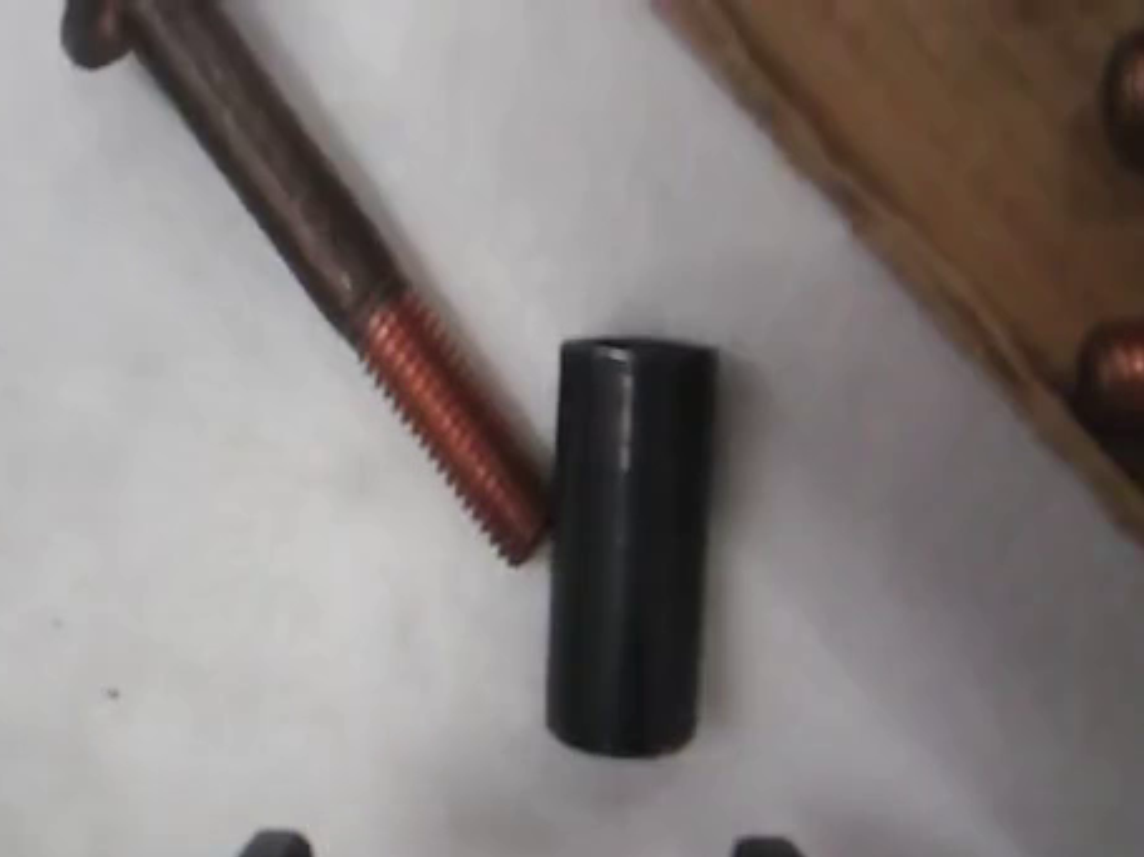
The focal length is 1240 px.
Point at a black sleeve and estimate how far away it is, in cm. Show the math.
Position in the image: (632, 539)
Edges: (615, 754), (641, 338)
Size in the image = sqrt((641 - 615)^2 + (754 - 338)^2) = 417 px
Physical size ≈ 4.2 cm
Depth = focal length * physical size / size in the image = 1240 * 4.2 / 417 = 12.5 cm
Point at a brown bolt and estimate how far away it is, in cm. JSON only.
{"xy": [318, 252], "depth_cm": 13.2}
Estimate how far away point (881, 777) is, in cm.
14.1
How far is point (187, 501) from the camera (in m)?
0.149
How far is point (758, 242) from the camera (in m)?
0.130
